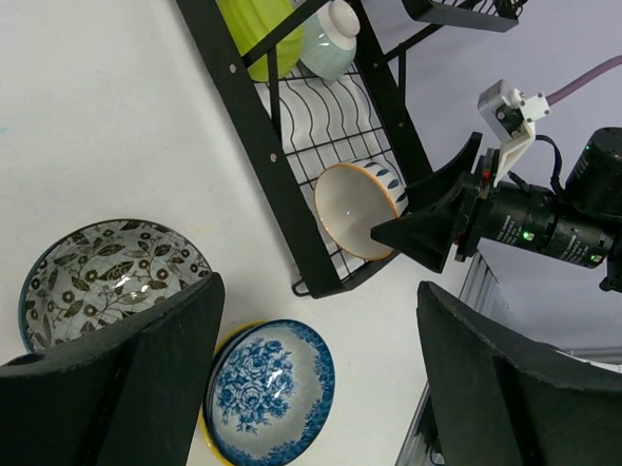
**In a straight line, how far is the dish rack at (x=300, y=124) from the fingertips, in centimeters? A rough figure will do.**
39 cm

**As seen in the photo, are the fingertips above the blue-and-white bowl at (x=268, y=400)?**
Yes

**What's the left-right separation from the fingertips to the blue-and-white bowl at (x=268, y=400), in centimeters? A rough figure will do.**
Left 6 cm

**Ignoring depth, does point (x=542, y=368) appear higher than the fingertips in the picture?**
No

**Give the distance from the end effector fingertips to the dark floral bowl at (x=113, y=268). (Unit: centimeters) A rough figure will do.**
22 cm

